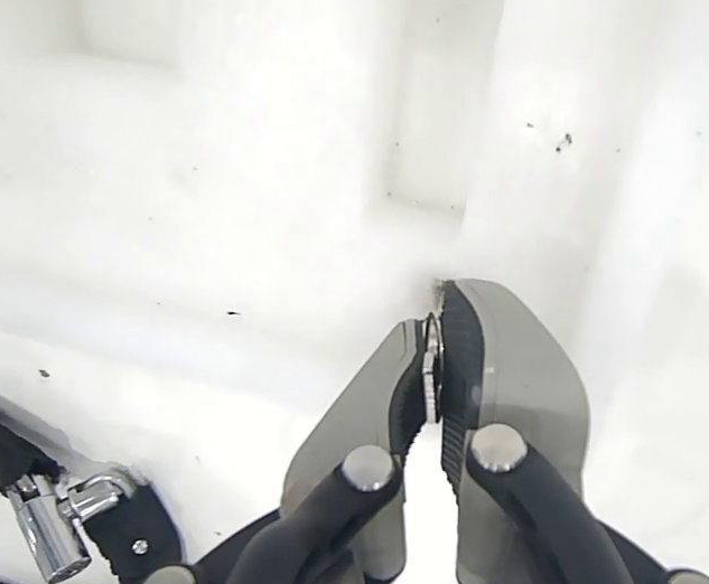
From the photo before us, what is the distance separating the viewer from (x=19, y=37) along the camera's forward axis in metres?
0.180

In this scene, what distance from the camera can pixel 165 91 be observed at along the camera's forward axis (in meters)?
0.172

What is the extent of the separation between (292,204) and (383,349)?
7.5 cm

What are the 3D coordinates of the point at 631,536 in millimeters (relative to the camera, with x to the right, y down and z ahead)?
(109, 99, 193)

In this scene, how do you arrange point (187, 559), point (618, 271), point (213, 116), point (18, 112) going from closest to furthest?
point (618, 271) → point (213, 116) → point (18, 112) → point (187, 559)

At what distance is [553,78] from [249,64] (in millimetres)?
84

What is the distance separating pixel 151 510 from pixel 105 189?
0.156m

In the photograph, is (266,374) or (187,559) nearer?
(266,374)

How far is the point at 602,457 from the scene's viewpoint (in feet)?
0.597

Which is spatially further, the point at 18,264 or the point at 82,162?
the point at 18,264

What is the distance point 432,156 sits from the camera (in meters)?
0.160

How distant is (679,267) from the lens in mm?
144

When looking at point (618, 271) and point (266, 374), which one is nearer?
point (618, 271)

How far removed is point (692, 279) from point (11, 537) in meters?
0.386

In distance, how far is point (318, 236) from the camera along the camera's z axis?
0.581 feet

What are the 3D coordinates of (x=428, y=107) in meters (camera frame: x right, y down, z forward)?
(0.021, -0.053, 0.155)

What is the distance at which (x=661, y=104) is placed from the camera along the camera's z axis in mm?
126

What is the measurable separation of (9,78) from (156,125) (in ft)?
0.173

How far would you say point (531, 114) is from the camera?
13.9cm

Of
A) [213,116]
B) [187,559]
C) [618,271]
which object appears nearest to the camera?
[618,271]

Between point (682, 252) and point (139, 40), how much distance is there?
6.67 inches

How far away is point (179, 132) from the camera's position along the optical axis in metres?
0.177

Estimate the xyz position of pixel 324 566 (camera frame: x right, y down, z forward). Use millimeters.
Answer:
(-4, 38, 73)
